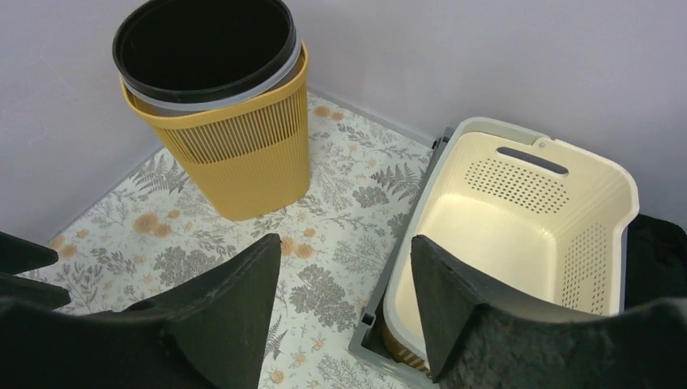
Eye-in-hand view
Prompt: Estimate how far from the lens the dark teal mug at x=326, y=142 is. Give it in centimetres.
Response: I can't answer that: there isn't a dark teal mug in the photo.

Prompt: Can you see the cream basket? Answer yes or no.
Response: yes

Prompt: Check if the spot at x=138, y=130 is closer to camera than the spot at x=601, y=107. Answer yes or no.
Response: no

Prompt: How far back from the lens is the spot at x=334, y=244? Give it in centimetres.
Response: Measured from the camera, the spot at x=334, y=244 is 65.9 centimetres away.

